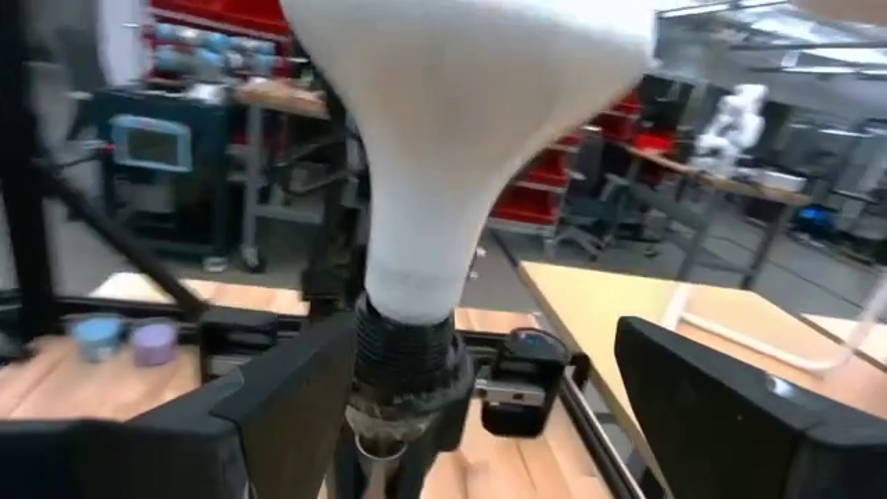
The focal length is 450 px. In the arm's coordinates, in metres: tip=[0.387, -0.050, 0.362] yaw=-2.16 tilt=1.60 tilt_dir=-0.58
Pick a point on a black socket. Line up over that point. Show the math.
Black socket: pixel (409, 368)
Spot straight below the gripper: below the image
Error right in the image ~ -0.017 m
Error up in the image ~ 0.031 m
Image right, in the arm's axes = (cos(yaw), sin(yaw)) = (cos(-2.16), sin(-2.16)) = (-0.556, -0.831)
Image up, in the arm's axes = (-sin(yaw), cos(yaw)) = (0.831, -0.556)
Move = error right * image right + error up * image up = -0.017 * (-0.556, -0.831) + 0.031 * (0.831, -0.556) = (0.035, -0.003) m
Target = tip + move = (0.387, -0.050) + (0.035, -0.003) = (0.422, -0.053) m
Distance to move = sqrt(0.035**2 + (-0.003)**2) = 0.035 m
Already lined up (within 0.02 m)? 0.035 >= 0.02, so no
